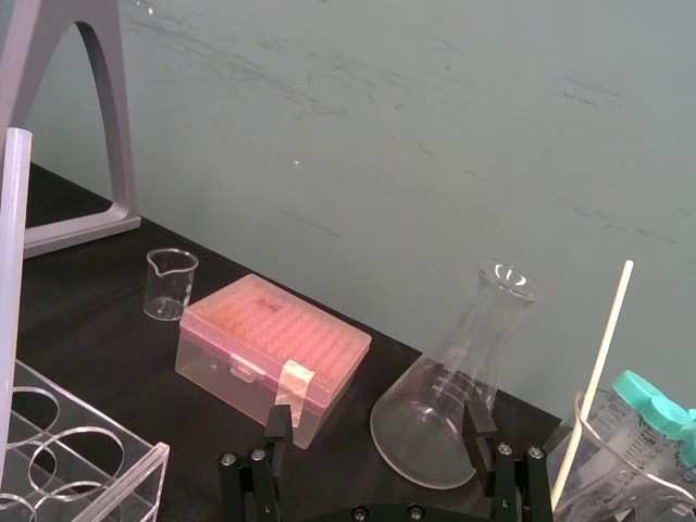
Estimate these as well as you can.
**I'm trying to figure out if point (355, 214) or point (52, 239) is closer to the camera. Which?**
point (52, 239)

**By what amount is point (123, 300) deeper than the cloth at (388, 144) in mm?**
no cloth visible

**Does the photo show a pale strip? (yes/no)**
yes

